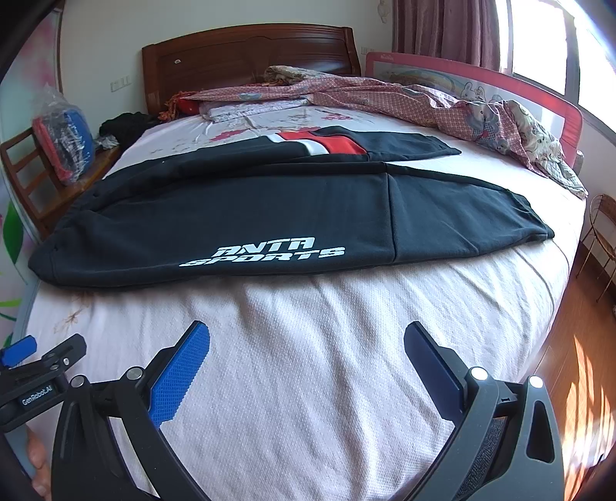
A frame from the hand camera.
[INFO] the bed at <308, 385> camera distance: 13.7 cm
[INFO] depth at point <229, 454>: 10.2 cm
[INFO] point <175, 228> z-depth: 24.4 cm
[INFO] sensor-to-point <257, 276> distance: 19.7 cm
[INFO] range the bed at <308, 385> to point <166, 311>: 13.0 cm
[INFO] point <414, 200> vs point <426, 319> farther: point <414, 200>
